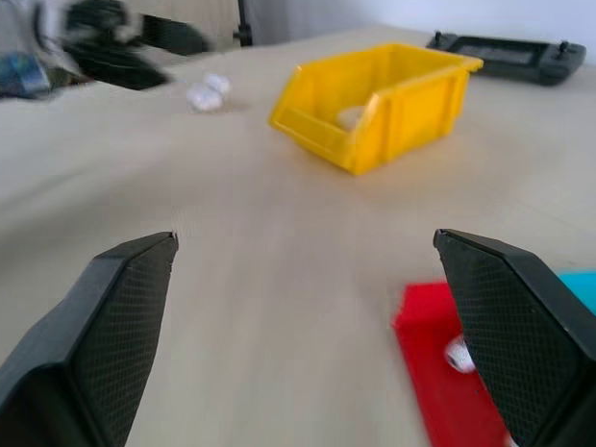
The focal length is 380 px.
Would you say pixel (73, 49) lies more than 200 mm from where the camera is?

Yep.

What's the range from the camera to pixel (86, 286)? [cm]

Roughly 6.6 cm.

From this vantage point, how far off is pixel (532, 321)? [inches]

Roughly 2.6 in.

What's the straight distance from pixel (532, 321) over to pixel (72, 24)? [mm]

Roughly 345 mm.

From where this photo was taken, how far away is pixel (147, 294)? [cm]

Roughly 7.8 cm.

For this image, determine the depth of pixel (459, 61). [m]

Roughly 0.392 m.

